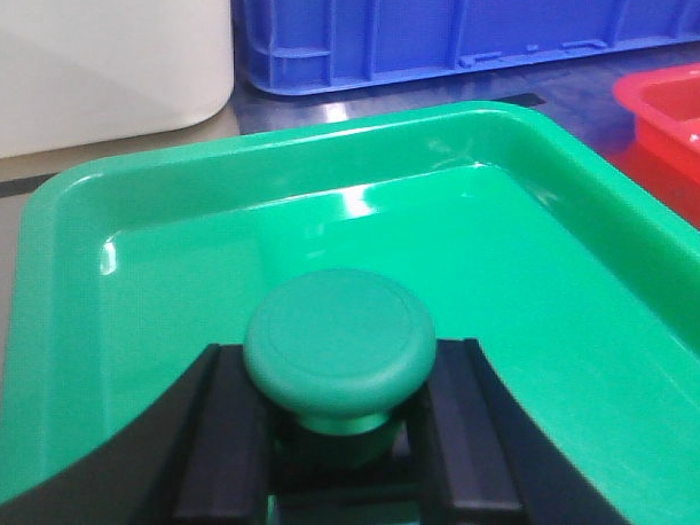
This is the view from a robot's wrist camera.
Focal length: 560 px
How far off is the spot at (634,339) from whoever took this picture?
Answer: About 22.6 cm
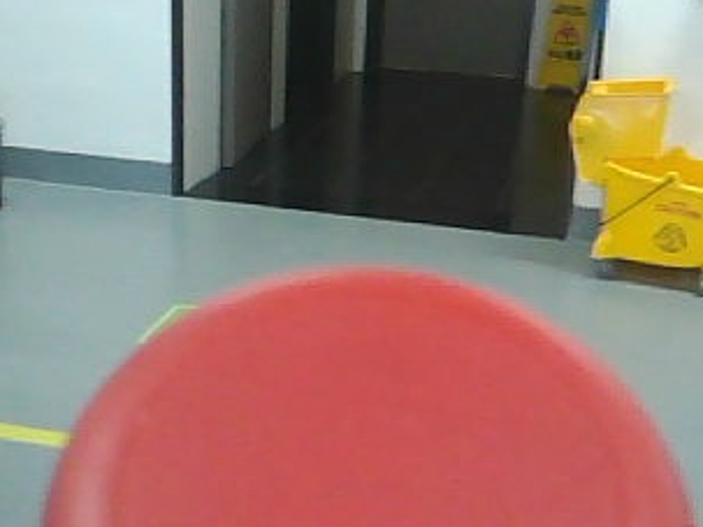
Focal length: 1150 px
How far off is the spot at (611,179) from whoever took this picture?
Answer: About 321.2 cm
